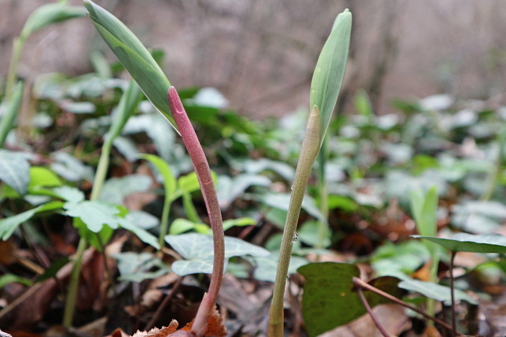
length (the reddish plant stem at <209, 206>) (cm): 8
the green seedling at <304, 166> z distance from camera (cm): 16
